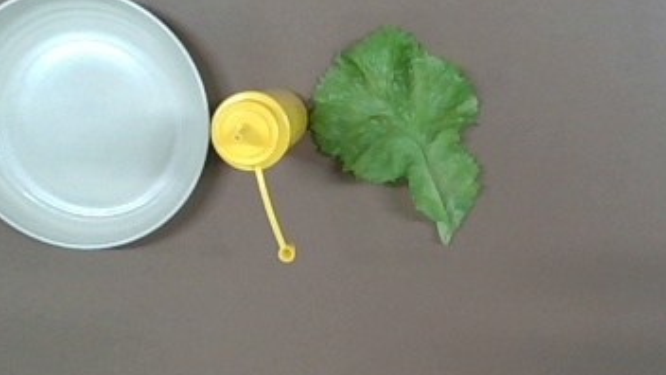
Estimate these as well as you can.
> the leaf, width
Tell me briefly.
About 0.142 metres.
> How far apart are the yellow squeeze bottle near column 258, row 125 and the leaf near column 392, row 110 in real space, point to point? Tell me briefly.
My estimate is 0.163 metres.
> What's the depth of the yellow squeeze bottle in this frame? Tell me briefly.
It's roughly 0.426 metres from the lens.
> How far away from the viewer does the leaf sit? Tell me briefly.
I'd estimate 0.567 metres.
